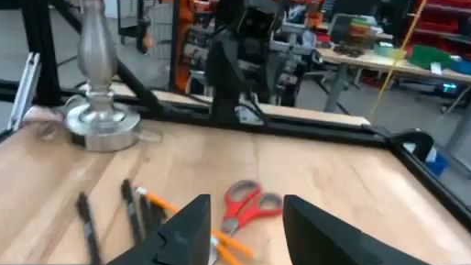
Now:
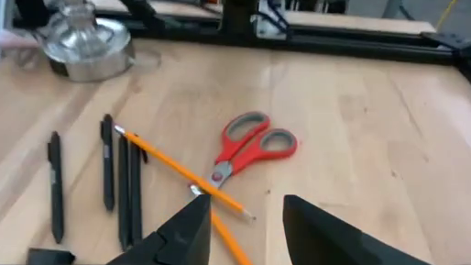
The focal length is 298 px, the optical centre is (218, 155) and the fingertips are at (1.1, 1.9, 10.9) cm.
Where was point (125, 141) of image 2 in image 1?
[144, 201]
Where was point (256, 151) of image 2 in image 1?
[254, 210]
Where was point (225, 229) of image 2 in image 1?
out of view
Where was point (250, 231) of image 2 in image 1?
out of view
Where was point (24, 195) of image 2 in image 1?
[60, 245]
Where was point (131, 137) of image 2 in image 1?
[151, 196]
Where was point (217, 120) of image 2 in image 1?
[218, 186]
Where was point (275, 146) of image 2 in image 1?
[268, 206]
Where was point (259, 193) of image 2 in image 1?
[262, 242]
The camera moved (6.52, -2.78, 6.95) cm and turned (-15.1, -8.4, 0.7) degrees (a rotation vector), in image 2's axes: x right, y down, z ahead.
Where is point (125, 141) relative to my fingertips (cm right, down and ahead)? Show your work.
In image 1: (144, 201)
Lens distortion: small
Without the rotation = (144, 201) rotated by (15.1, 8.4, -0.7) degrees = (190, 122)
Shift in x = 190 - 125 = 65 px
Pixels from centre = 190 - 218 = -28 px
Depth = (focal length · move right - pixels from centre · move ahead) / shift = (298 · 6.52 - (-28) · 6.95) / 65 = (1942.96 - (-194.6)) / 65 = 2137.56 / 65 = 32.9 cm
Right of the camera = (x - centre x) · depth / focal length = (125 - 218) · 32.9 / 298 = -10.3 cm
Down from the camera = (y - centre y) · depth / focal length = (141 - 155) · 32.9 / 298 = -1.5 cm
From the fingertips = (right, down, depth) - fingertips = (-10.3, -1.5, 32.9) - (1.1, 1.9, 10.9) = (-11.4, -3.4, 22.0) cm
Between the fingers? no
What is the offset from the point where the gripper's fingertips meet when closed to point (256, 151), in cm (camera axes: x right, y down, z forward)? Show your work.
In image 1: (254, 210)
Lens distortion: small
Without the rotation = (254, 210) rotated by (15.1, 8.4, -0.7) degrees = (299, 130)
Shift in x = 299 - 256 = 43 px
Pixels from centre = 299 - 218 = 81 px
Depth = (focal length · move right - pixels from centre · move ahead) / shift = (298 · 6.52 - 81 · 6.95) / 43 = (1942.96 - 562.95) / 43 = 1380.01 / 43 = 32.1 cm
Right of the camera = (x - centre x) · depth / focal length = (256 - 218) · 32.1 / 298 = 4.1 cm
Down from the camera = (y - centre y) · depth / focal length = (151 - 155) · 32.1 / 298 = -0.4 cm
From the fingertips = (right, down, depth) - fingertips = (4.1, -0.4, 32.1) - (1.1, 1.9, 10.9) = (3.0, -2.3, 21.2) cm
Between the fingers? no
